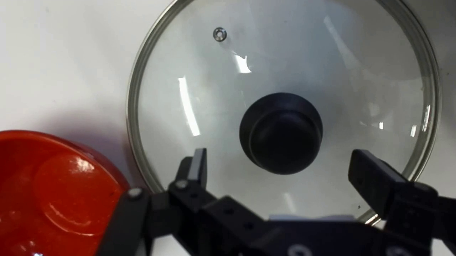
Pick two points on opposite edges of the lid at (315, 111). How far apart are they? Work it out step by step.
Actual size: about 25.9 cm
Opposite edges: (127, 111), (438, 111)
Size in pixels = 438 - 127 = 311 px
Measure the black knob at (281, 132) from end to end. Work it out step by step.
Actual size: about 5.6 cm
Opposite edges: (240, 123), (320, 142)
Size in pixels = sqrt((320 - 240)^2 + (142 - 123)^2) = 82 px
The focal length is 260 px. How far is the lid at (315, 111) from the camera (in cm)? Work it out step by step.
Depth = focal length * actual size / size in pixels = 260 * 25.9 / 311 = 21.7 cm
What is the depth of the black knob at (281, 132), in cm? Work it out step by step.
Depth = focal length * actual size / size in pixels = 260 * 5.6 / 82 = 17.8 cm
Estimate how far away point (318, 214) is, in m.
0.248
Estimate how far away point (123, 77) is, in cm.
22.1
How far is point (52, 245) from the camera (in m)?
0.250
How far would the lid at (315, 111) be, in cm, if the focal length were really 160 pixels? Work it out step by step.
Depth = focal length * actual size / size in pixels = 160 * 25.9 / 311 = 13.3 cm
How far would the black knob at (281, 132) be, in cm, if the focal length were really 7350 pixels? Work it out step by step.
Depth = focal length * actual size / size in pixels = 7350 * 5.6 / 82 = 502.0 cm
